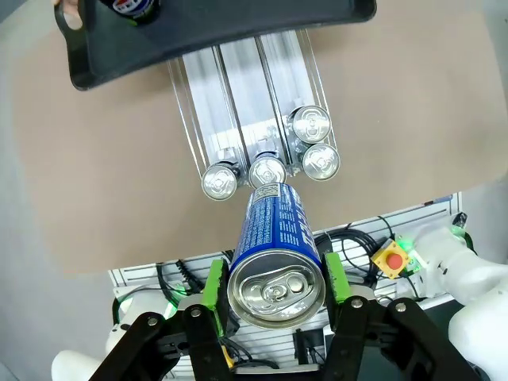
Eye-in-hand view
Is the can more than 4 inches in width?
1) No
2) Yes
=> 1
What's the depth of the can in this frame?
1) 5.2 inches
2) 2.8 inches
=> 1
